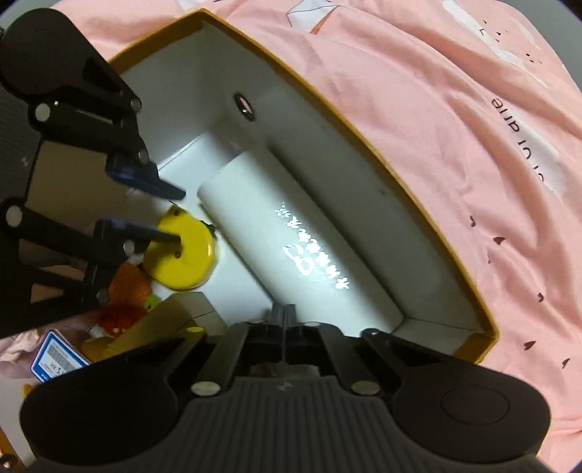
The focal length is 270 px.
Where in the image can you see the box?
(364, 152)

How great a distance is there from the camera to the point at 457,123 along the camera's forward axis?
20.1 centimetres

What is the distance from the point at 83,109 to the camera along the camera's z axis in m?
0.075

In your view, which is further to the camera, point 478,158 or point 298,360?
point 478,158

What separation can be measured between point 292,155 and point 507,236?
20.8 centimetres

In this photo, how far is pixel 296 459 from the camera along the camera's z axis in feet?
0.112

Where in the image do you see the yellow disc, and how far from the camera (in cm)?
(182, 255), 16.1 cm

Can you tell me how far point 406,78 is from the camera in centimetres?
20.0

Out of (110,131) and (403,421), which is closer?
(403,421)

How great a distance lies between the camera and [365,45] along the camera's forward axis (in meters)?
0.201

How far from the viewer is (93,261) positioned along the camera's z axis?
0.270ft

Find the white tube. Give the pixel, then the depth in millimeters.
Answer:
(291,247), 155 millimeters

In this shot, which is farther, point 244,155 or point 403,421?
point 244,155

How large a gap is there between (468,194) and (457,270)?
0.530ft

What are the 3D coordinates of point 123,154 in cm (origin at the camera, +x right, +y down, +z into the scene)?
(-7.0, -3.8, 9.8)

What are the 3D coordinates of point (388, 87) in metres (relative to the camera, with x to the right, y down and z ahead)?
(0.086, -0.131, 0.192)

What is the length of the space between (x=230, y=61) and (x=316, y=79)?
9.3 cm

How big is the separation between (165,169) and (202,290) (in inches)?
3.70

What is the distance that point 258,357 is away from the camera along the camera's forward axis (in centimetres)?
8.8

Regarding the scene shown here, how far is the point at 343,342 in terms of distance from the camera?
81 millimetres
